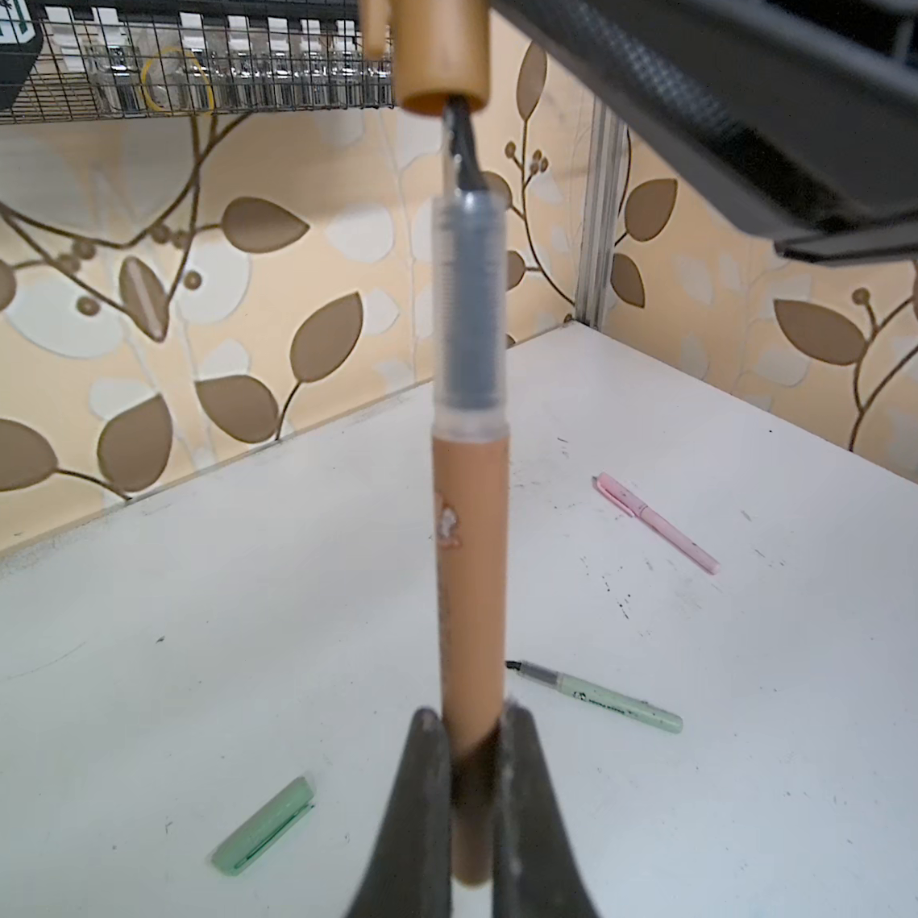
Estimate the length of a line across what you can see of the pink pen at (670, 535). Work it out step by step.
Actual size ~ 13.7 cm
Edges: (596, 476), (716, 572)
Size in pixels = sqrt((716 - 596)**2 + (572 - 476)**2) = 154 px
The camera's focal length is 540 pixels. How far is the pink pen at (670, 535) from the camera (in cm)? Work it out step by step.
Depth = focal length * actual size / size in pixels = 540 * 13.7 / 154 = 48.0 cm
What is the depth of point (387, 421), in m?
0.644
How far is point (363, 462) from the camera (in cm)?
58.5
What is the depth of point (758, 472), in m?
0.550
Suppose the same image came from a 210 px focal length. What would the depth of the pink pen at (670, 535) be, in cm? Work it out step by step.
Depth = focal length * actual size / size in pixels = 210 * 13.7 / 154 = 18.7 cm
